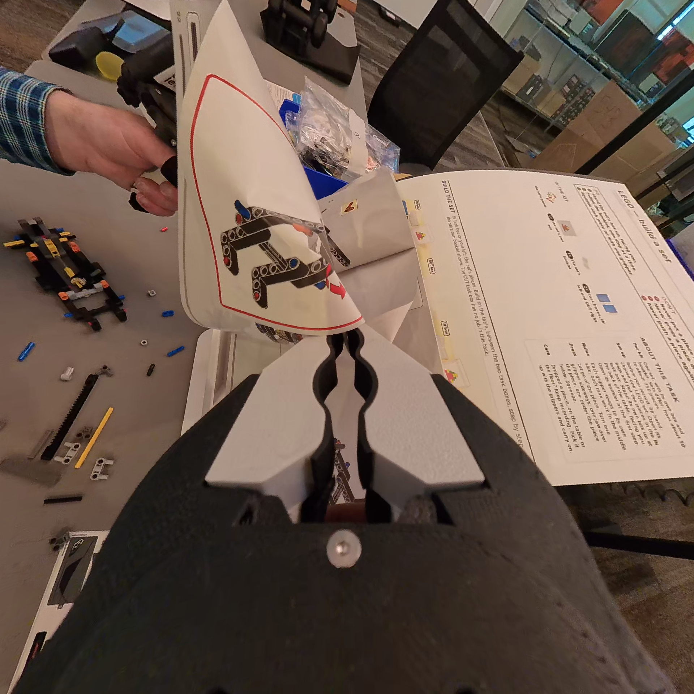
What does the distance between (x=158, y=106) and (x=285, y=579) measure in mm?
411

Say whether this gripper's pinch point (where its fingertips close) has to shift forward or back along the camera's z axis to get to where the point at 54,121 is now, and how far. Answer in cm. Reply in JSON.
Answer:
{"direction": "forward", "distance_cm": 13.8}

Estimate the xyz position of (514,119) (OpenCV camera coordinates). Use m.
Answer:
(2.285, -3.099, 3.972)

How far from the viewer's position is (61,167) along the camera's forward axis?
324mm

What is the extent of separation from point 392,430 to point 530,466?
32mm

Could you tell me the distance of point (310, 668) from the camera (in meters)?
0.038

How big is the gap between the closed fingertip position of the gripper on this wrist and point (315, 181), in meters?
0.562

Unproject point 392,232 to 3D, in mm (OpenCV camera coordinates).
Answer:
(37, -94, 240)

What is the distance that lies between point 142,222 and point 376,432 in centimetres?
59.9

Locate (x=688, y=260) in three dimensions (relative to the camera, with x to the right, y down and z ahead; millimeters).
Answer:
(1204, -304, 1027)

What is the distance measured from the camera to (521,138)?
146.03 inches

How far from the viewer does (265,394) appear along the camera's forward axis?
8.6 centimetres

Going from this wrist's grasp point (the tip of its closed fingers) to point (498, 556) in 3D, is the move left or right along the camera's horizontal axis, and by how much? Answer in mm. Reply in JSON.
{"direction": "right", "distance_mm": 25}

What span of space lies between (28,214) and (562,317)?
2.247 feet

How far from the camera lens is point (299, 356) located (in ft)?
0.335

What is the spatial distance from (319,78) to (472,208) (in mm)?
1092

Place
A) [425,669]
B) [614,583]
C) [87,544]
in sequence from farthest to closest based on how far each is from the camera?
[614,583] → [87,544] → [425,669]

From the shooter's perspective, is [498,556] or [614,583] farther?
[614,583]

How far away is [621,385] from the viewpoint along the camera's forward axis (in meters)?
0.198

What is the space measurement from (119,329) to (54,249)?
136mm

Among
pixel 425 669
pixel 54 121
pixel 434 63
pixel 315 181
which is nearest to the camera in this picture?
pixel 425 669

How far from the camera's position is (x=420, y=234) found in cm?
26.3

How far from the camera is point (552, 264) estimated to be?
24.1 centimetres

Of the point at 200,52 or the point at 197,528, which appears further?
the point at 200,52

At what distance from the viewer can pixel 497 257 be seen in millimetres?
245

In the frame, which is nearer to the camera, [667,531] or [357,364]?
[357,364]

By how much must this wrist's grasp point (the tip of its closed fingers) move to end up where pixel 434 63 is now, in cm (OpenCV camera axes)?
(35.1, -112.5, 101.9)
